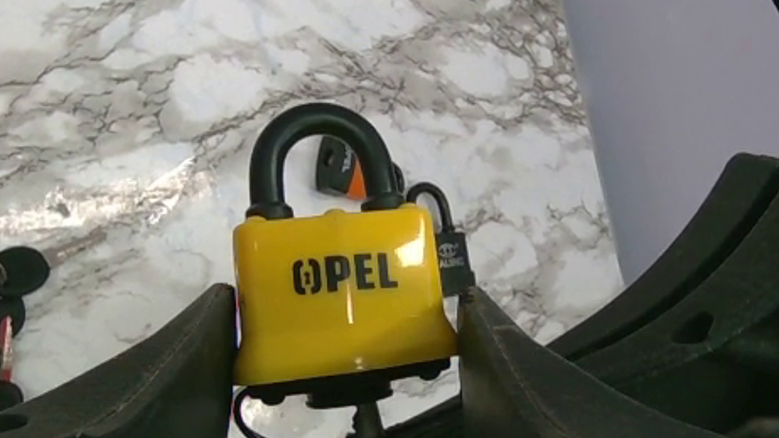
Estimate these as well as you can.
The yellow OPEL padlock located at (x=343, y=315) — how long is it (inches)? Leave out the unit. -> 2.6
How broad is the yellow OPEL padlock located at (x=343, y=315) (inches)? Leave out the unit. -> 1.7
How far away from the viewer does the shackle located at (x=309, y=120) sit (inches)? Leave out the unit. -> 5.9
